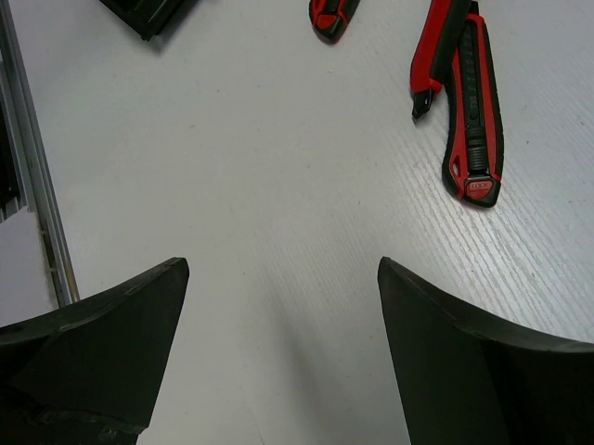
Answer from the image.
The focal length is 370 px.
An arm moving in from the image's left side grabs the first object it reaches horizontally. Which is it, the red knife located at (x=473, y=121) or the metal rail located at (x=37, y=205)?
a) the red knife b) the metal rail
b)
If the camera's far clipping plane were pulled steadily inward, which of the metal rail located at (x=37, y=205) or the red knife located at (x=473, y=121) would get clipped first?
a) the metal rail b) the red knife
a)
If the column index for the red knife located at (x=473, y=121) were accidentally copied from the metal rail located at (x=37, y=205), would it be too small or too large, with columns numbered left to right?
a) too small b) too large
a)
